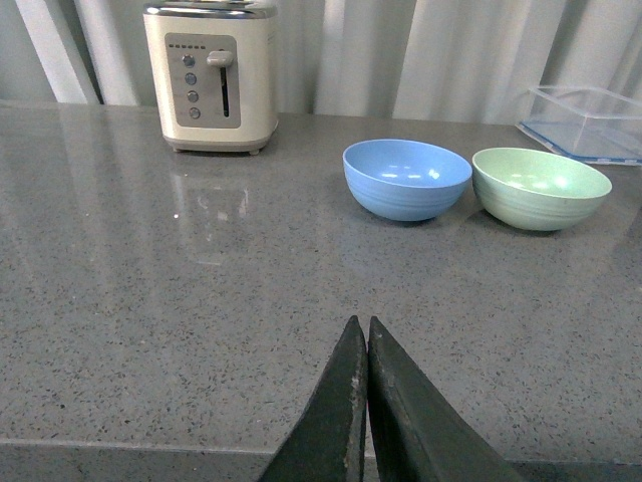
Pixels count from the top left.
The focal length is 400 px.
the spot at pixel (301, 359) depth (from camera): 0.262 metres
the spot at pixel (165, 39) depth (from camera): 0.468 metres
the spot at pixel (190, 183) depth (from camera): 0.484 metres
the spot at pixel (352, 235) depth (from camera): 0.399 metres
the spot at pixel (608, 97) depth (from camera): 0.735 metres
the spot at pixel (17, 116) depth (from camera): 0.679 metres
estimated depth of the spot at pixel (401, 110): 0.774 metres
